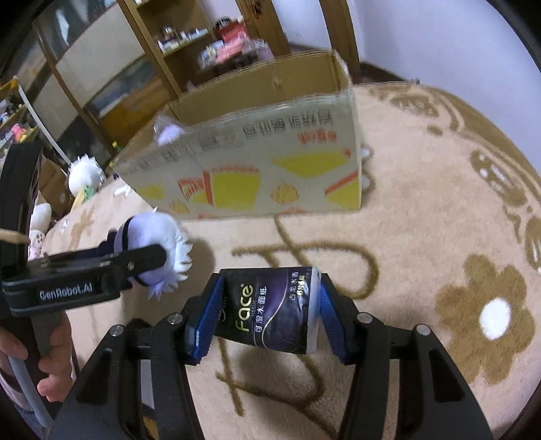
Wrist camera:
Please report the distance between the lens and pixel column 321, row 242. Use a full sentence. Seen from the camera, pixel column 321, row 242 lies at a depth of 17.1cm.
Camera-to-pixel column 254, row 169 range? Use a full sentence. In this image, the depth of pixel column 254, row 169 is roughly 15.4cm.
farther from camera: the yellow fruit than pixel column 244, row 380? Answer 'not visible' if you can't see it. not visible
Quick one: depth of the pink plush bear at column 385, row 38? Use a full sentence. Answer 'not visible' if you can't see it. not visible
